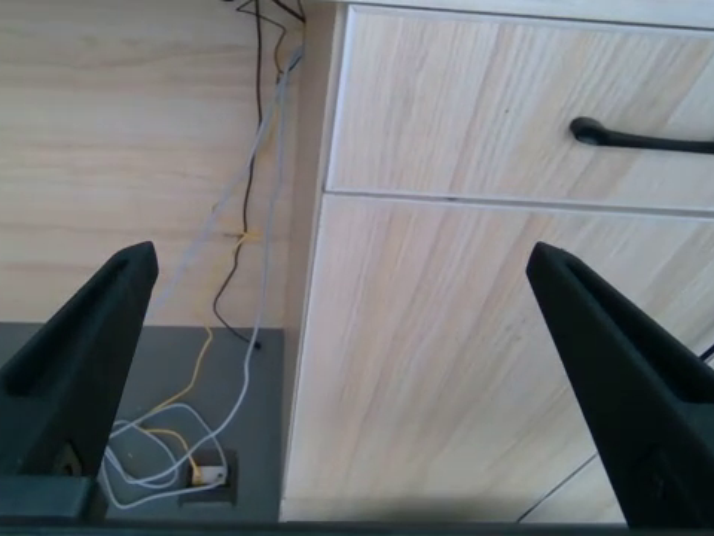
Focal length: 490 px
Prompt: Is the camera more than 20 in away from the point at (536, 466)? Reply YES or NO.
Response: YES.

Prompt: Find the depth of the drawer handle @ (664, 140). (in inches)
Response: About 13.7 in.

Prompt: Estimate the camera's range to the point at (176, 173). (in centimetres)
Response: About 88.7 cm.

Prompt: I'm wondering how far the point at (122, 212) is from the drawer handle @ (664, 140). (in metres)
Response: About 0.877 m.

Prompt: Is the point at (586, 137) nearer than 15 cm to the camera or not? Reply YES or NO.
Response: NO.

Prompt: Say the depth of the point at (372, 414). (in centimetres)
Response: About 60.7 cm.

